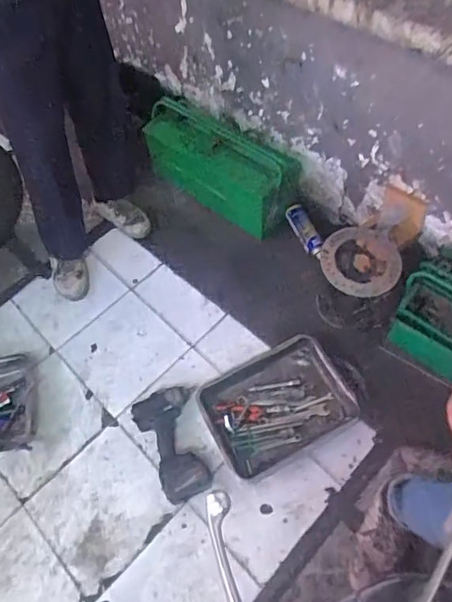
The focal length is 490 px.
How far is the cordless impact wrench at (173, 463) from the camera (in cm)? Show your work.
Edges: (156, 391), (200, 493)
Physical size across the line of sight ≈ 29.5 cm
Apparent size = √((200 - 156)² + (493 - 391)²) = 111 px
Depth = focal length · physical size / apparent size = 490 · 29.5 / 111 = 130.2 cm
